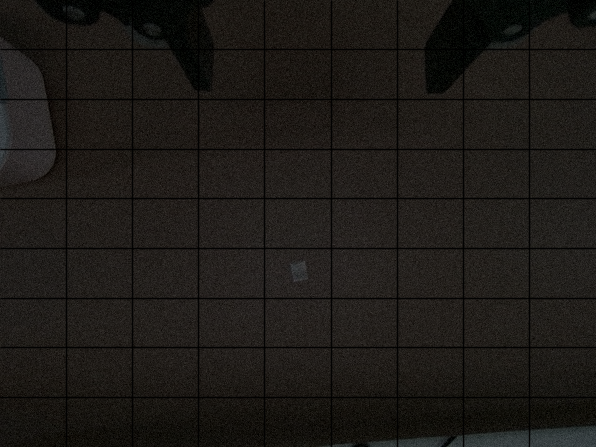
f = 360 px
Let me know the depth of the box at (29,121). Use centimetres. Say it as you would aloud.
Forty-seven centimetres.

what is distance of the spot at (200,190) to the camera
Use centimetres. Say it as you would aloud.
Fifty-two centimetres.

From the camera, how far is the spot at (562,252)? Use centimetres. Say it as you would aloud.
Fifty-three centimetres.

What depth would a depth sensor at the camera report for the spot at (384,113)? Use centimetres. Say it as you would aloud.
Fifty-four centimetres.

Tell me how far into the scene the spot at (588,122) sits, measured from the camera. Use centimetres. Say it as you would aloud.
Fifty-four centimetres.

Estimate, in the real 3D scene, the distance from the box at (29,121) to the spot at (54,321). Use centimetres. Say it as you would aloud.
Twenty-eight centimetres.

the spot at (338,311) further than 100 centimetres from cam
No.

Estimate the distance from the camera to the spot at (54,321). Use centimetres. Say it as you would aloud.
Fifty-one centimetres.

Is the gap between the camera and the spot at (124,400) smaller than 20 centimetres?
No.

